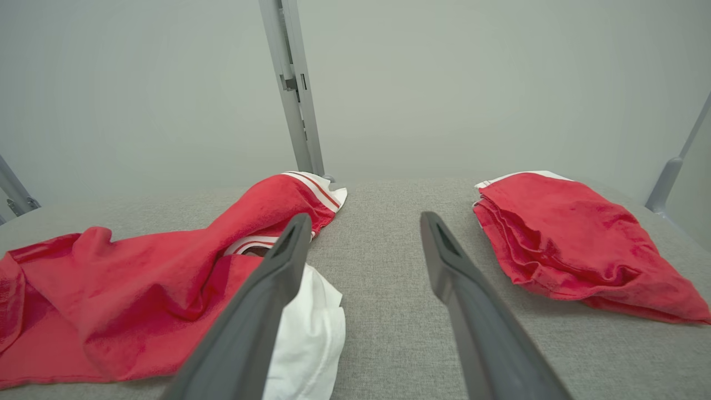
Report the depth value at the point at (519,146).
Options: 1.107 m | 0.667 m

0.667 m

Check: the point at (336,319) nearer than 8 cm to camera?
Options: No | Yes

No

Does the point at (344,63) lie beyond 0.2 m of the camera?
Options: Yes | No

Yes

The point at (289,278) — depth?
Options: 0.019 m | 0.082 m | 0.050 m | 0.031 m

0.082 m

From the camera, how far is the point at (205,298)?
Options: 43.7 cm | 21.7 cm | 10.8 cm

21.7 cm

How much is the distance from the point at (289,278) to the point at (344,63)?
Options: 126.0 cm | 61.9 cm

61.9 cm

